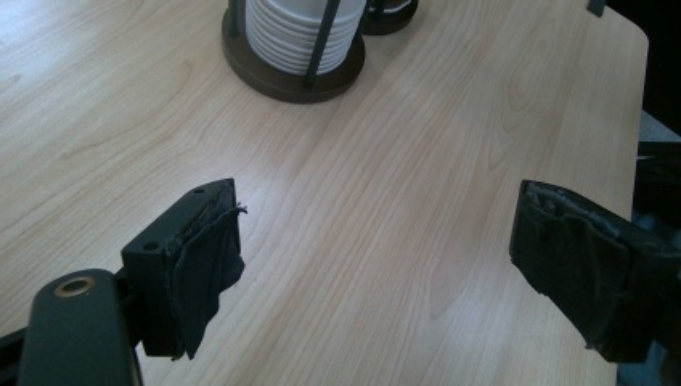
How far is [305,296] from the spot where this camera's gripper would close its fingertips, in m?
0.099

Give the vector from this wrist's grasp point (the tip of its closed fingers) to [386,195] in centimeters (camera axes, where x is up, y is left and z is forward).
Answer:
(0.6, -2.1, 12.2)

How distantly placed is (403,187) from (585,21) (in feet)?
1.171

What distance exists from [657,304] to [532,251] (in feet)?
0.078

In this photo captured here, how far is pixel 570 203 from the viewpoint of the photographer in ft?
0.221

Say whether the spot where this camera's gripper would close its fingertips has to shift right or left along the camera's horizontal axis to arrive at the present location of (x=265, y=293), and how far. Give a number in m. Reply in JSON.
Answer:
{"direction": "left", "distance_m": 0.050}

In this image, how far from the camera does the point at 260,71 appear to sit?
23.7 centimetres

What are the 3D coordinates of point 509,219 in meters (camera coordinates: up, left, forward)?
(-0.019, -0.124, 0.255)

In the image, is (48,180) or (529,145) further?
(529,145)

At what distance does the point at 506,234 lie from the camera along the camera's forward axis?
24.8 centimetres

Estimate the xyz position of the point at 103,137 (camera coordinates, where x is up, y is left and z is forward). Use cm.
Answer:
(3.2, 13.7, 20.1)

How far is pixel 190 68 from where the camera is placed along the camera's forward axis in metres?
0.236

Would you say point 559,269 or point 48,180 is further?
point 48,180

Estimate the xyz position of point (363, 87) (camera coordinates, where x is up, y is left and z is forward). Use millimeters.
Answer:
(82, -18, 271)

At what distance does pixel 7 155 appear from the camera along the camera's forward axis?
183 millimetres

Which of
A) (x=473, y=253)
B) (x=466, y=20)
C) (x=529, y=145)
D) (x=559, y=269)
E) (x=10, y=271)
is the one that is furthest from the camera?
(x=466, y=20)

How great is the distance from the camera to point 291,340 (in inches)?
7.17

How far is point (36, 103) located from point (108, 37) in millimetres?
64

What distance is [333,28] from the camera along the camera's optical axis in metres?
0.213

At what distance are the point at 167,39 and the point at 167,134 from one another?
0.078 m

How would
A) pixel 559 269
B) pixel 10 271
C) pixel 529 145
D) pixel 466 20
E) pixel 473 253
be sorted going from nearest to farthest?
pixel 559 269 < pixel 10 271 < pixel 473 253 < pixel 529 145 < pixel 466 20

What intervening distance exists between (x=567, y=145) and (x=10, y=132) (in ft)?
1.308

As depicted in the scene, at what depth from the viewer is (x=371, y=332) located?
0.195 metres

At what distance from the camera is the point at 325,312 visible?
0.193 m

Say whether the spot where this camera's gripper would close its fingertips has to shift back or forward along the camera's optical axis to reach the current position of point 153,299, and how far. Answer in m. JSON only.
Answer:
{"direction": "back", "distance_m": 0.046}

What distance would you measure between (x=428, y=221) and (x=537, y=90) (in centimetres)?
19.5

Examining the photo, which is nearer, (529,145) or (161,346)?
(161,346)
